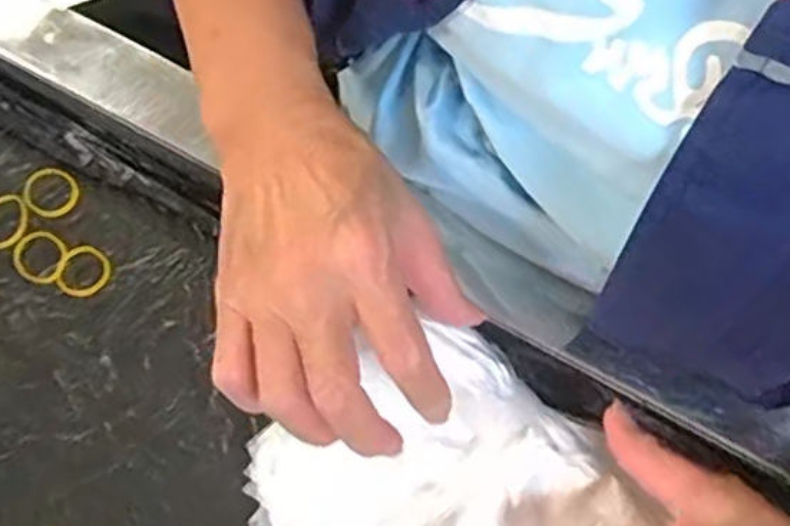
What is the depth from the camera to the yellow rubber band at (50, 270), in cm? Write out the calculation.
Edges: (12, 252), (67, 252)
Actual size across the view ≈ 2.8 cm
Size in pixels = 67 - 12 = 55 px
Focal length ≈ 830 px
Depth = focal length × actual size / size in pixels = 830 × 2.8 / 55 = 42.3 cm
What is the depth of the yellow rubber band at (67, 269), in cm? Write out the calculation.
Edges: (55, 278), (111, 278)
Actual size across the view ≈ 2.8 cm
Size in pixels = 111 - 55 = 56 px
Depth = focal length × actual size / size in pixels = 830 × 2.8 / 56 = 41.5 cm
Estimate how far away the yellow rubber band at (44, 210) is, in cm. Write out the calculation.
Edges: (21, 192), (81, 192)
Actual size across the view ≈ 3.1 cm
Size in pixels = 81 - 21 = 60 px
Depth = focal length × actual size / size in pixels = 830 × 3.1 / 60 = 42.9 cm
